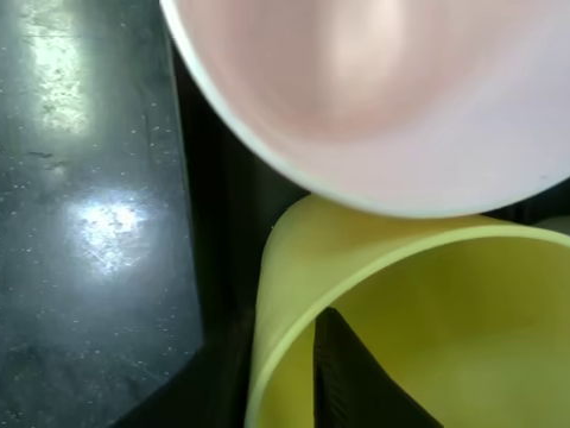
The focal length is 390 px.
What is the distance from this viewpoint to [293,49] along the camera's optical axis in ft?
0.423

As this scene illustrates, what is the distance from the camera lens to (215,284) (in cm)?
14.7

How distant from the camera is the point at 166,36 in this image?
0.410ft

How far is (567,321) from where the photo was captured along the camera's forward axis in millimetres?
93

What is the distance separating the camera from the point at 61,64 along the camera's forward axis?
0.121m

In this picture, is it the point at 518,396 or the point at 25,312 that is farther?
the point at 25,312

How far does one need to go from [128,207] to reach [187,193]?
0.070 feet

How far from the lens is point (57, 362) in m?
0.143

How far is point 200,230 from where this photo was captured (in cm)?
14.1

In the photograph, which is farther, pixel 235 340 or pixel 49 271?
pixel 49 271

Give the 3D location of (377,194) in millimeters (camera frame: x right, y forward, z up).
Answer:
(15, 64, 3)

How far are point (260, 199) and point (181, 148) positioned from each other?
1.33 inches

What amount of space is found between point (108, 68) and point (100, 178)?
0.037 m

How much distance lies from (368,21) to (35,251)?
0.463 ft

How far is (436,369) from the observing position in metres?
0.121

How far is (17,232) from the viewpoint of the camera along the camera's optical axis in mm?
129

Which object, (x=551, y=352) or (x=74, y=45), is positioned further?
(x=74, y=45)

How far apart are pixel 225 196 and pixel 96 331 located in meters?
0.072

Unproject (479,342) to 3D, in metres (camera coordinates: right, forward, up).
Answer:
(0.056, 0.114, -0.038)

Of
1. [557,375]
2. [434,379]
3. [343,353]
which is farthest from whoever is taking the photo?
[434,379]

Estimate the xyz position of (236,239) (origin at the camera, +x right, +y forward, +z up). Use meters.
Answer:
(-0.018, 0.144, -0.010)

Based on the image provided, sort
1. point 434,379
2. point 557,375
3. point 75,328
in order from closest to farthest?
1. point 557,375
2. point 434,379
3. point 75,328

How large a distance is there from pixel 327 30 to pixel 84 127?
0.088 m
